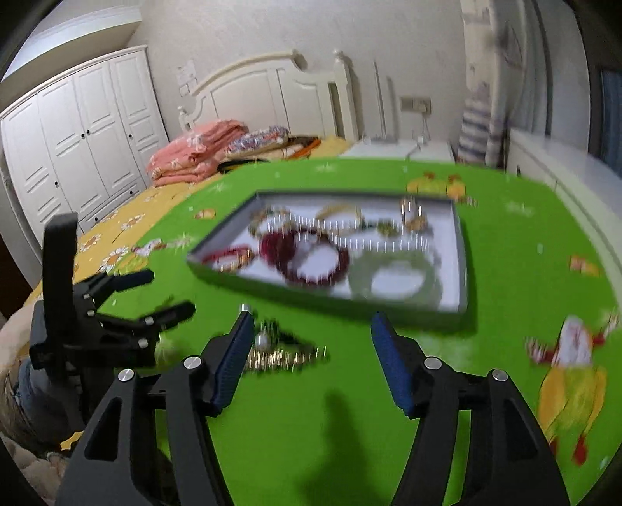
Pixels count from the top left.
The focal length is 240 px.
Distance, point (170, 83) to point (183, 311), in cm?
250.3 centimeters
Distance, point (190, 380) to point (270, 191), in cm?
32.7 centimeters
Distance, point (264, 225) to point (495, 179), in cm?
42.6 centimeters
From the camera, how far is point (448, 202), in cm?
25.4 centimeters
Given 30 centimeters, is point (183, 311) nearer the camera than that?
Yes
